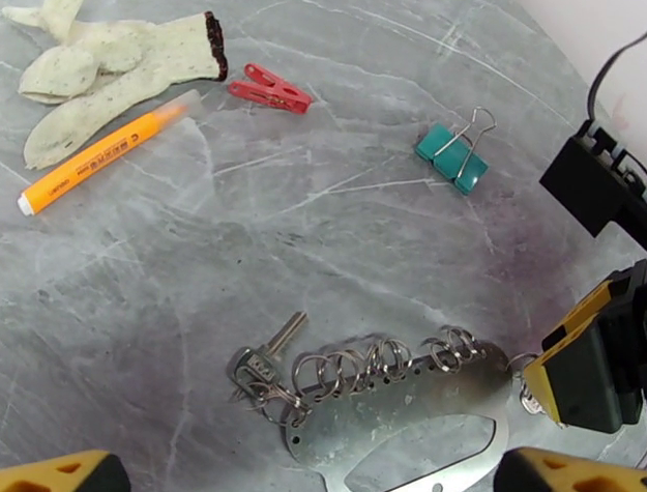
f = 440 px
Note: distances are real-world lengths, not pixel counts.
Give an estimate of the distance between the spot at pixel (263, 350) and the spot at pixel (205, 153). Approx. 5.0 in
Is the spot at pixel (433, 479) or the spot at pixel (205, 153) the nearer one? The spot at pixel (433, 479)
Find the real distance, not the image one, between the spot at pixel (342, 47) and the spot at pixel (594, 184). Approx. 9.9 in
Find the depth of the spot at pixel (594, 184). Approx. 6.7 in
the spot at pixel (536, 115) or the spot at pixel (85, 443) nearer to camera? The spot at pixel (85, 443)
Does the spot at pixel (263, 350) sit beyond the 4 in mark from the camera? Yes
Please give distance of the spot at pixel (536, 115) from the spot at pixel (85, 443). Approx. 18.6 in
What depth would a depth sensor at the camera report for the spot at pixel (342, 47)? Approx. 13.6 in
